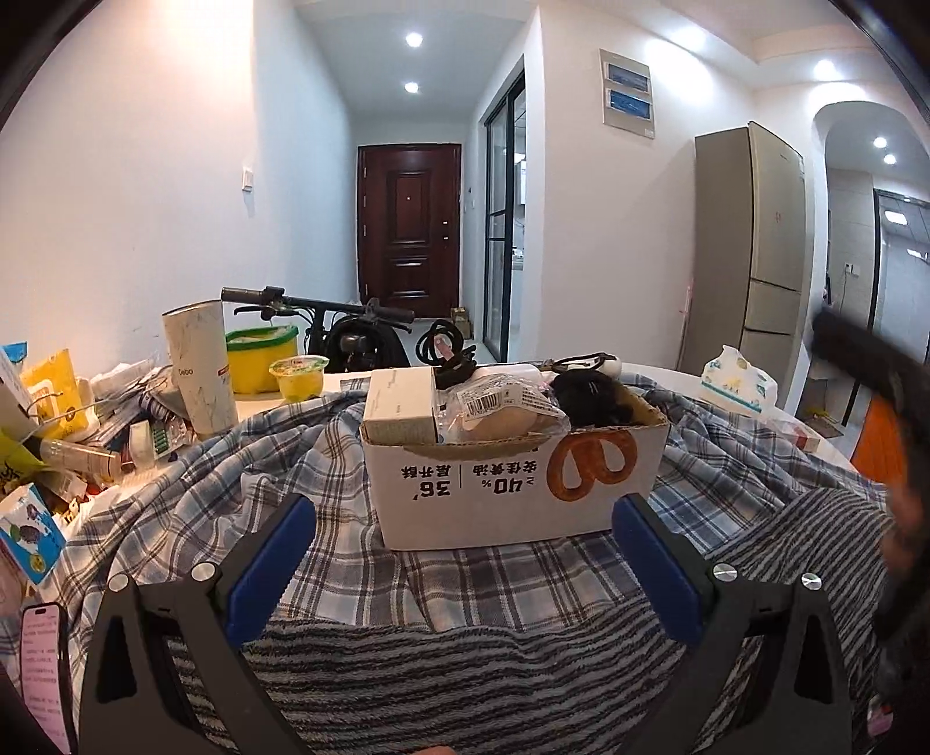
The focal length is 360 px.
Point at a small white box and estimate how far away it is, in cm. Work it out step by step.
Position in the image: (402, 403)
Endpoints: (365, 407), (434, 406)
Apparent size = √((434 - 365)² + (407 - 406)²) = 69 px
Real size ≈ 4.3 cm
Depth = focal length × real size / apparent size = 360 × 4.3 / 69 = 22.4 cm
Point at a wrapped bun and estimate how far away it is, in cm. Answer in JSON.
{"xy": [500, 409], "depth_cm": 22.0}
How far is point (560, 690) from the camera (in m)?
0.115
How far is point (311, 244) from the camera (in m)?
2.009
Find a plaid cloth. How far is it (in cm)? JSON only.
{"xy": [244, 464], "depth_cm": 29.0}
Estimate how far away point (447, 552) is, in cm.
24.4
